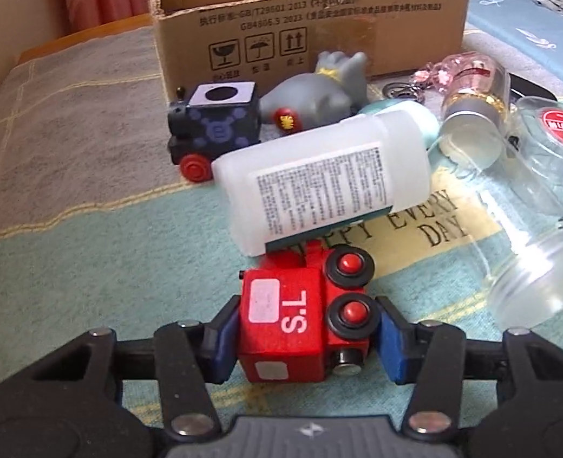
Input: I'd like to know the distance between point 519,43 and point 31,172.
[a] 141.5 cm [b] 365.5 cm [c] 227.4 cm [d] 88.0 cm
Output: d
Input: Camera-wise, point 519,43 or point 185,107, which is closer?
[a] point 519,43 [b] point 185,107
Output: b
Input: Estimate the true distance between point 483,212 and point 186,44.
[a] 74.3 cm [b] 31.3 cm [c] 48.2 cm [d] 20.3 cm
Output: d
